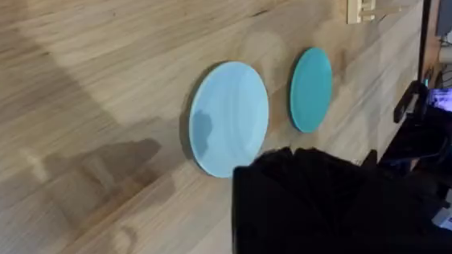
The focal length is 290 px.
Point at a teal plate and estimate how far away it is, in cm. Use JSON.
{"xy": [310, 90], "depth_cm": 40.5}
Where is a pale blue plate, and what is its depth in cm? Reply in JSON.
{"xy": [228, 117], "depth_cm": 29.1}
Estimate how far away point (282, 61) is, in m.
0.35
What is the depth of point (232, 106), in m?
0.29
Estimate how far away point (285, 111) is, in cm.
37.6
